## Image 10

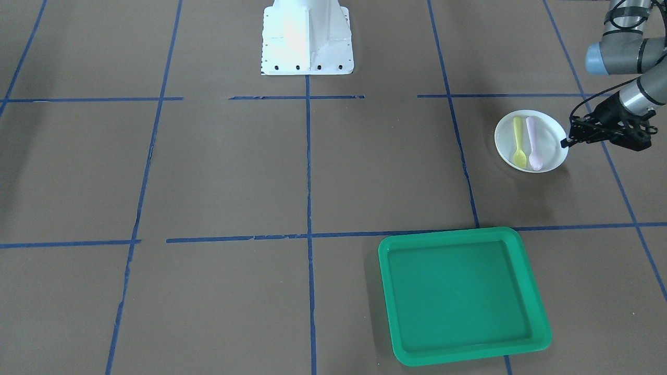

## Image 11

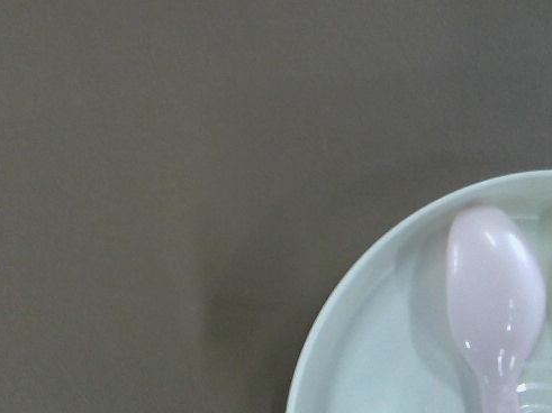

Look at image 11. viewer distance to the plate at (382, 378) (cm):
17.2
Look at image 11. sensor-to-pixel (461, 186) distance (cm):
18.2
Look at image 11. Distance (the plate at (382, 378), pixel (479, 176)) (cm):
7.5
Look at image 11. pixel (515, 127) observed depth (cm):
18.2
